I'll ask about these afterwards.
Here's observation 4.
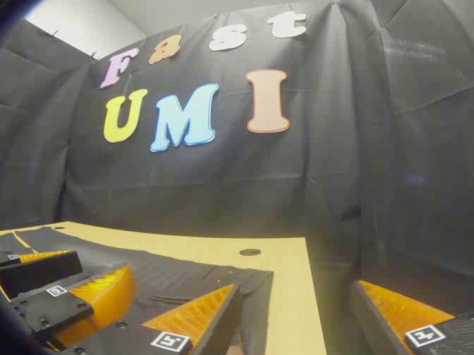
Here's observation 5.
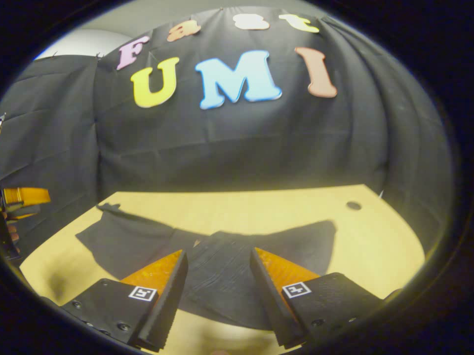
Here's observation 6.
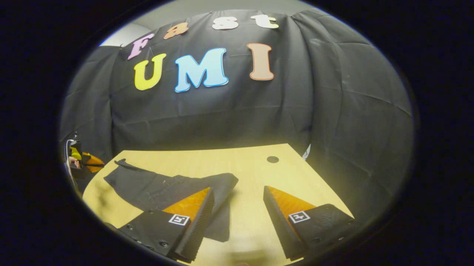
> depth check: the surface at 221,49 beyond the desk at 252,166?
yes
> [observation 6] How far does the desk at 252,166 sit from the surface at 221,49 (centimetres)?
About 84.0 cm, straight-line.
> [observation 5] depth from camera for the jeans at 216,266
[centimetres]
About 26.1 cm from the camera.
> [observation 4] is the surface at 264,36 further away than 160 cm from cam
no
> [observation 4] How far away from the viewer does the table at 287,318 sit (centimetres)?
Its depth is about 21.9 cm.
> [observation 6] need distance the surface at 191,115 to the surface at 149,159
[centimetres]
Just about 43.5 cm.
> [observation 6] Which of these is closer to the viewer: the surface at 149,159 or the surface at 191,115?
The surface at 149,159 sits closer.
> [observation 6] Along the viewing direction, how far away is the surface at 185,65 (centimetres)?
Maybe 63.4 cm.
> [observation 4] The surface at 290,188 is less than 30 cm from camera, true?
no
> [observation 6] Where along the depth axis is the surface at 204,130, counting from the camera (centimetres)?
The camera is 78.9 cm from the surface at 204,130.
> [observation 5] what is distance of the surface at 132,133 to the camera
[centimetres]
It's about 74.0 cm away.
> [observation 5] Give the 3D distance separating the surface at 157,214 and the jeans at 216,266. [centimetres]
approx 32.9 cm
